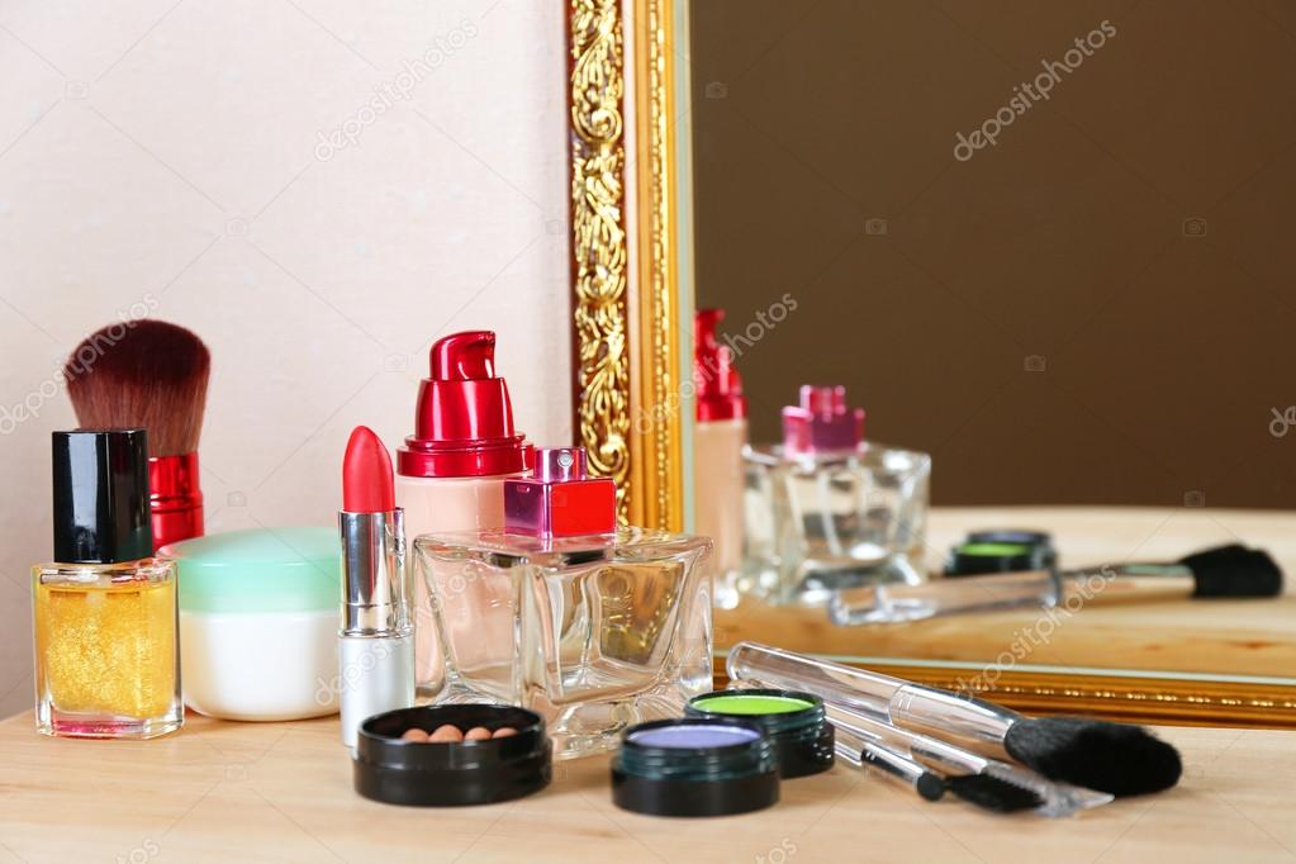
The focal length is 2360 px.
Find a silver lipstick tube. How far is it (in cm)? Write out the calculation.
Position in the image: (375, 620)
Endpoints: (351, 746), (375, 513)
Size in pixels = √((375 - 351)² + (746 - 513)²) = 234 px
Real size ≈ 6.2 cm
Depth = focal length · real size / size in pixels = 2360 · 6.2 / 234 = 62.5 cm
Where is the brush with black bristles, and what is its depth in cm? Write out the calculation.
Position in the image: (976, 725)
Endpoints: (731, 658), (1178, 779)
Size in pixels = √((1178 - 731)² + (779 - 658)²) = 463 px
Real size ≈ 11.7 cm
Depth = focal length · real size / size in pixels = 2360 · 11.7 / 463 = 59.6 cm
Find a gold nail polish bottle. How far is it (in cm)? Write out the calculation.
Position in the image: (105, 597)
Endpoints: (98, 431), (110, 737)
Size in pixels = √((110 - 98)² + (737 - 431)²) = 306 px
Real size ≈ 8.4 cm
Depth = focal length · real size / size in pixels = 2360 · 8.4 / 306 = 64.8 cm
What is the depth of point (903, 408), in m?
0.69
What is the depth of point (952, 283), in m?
0.69
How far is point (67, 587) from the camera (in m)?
0.64
